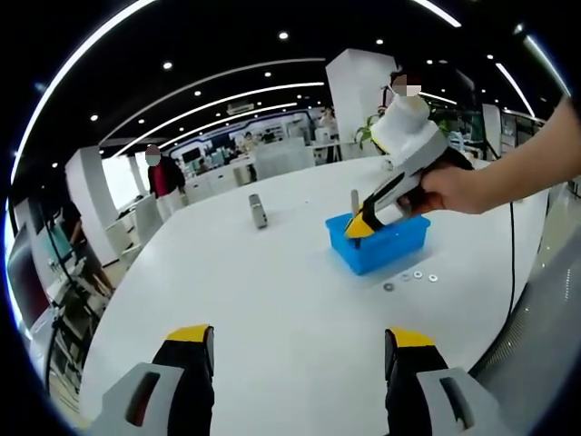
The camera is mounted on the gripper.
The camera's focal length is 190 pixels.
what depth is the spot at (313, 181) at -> 82.5 centimeters.
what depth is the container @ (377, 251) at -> 27.6 centimeters.
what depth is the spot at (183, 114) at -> 334.3 centimeters.
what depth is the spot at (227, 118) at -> 454.0 centimeters.
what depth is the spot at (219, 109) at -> 432.1 centimeters.
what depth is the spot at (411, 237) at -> 29.1 centimeters.
